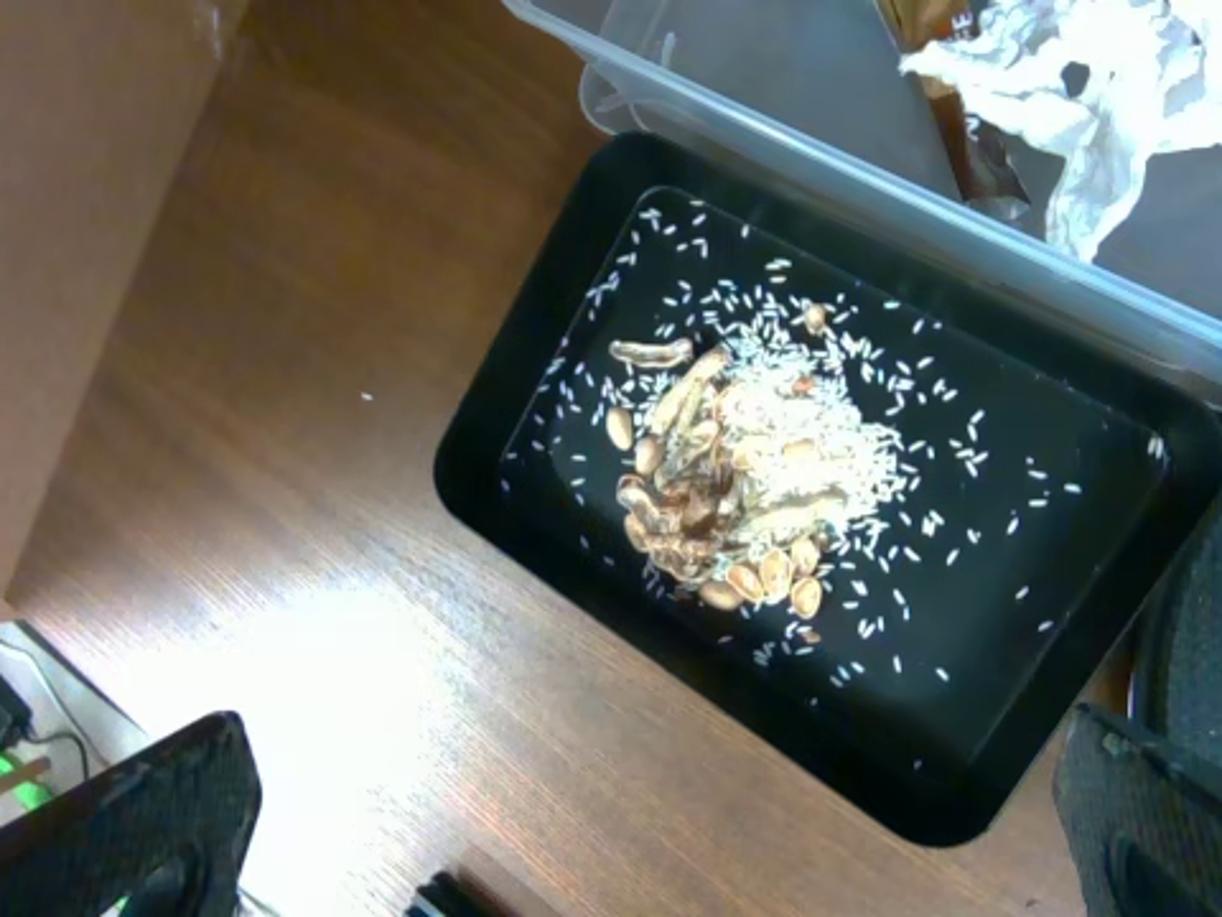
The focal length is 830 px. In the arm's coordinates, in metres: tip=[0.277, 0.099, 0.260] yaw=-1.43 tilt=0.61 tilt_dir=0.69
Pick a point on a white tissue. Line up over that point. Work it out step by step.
White tissue: at (1197, 62)
Going straight down, the gripper lands at: (876, 576)
Gap right in the picture ≈ 0.111 m
Gap up in the picture ≈ 0.180 m
Picture right, in the arm's axes = (cos(yaw), sin(yaw)) = (cos(-1.43), sin(-1.43)) = (0.140, -0.990)
Picture up, in the arm's axes = (-sin(yaw), cos(yaw)) = (0.990, 0.140)
Move = gap right × picture right + gap up × picture up = 0.111 × (0.140, -0.990) + 0.180 × (0.990, 0.140) = (0.194, -0.085) m
New position = tip + move = (0.277, 0.099) + (0.194, -0.085) = (0.471, 0.014) m
Length of the move = √(0.194² + (-0.085)²) = 0.212 m
Lined up before moving (within 0.02 m)? 0.212 ≥ 0.02, so no
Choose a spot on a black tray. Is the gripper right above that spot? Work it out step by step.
Black tray: at (920, 737)
Going straight down, the gripper lands at: (876, 576)
Gap right in the picture ≈ 0.018 m
Gap up in the picture ≈ -0.066 m
Picture right, in the arm's axes = (cos(yaw), sin(yaw)) = (cos(-1.43), sin(-1.43)) = (0.140, -0.990)
Picture up, in the arm's axes = (-sin(yaw), cos(yaw)) = (0.990, 0.140)
Move = gap right × picture right + gap up × picture up = 0.018 × (0.140, -0.990) + (-0.066) × (0.990, 0.140) = (-0.063, -0.027) m
New position = tip + move = (0.277, 0.099) + (-0.063, -0.027) = (0.214, 0.072) m
Length of the move = √((-0.063)² + (-0.027)²) = 0.069 m
Lined up (within 0.02 m)? 0.069 ≥ 0.02, so no
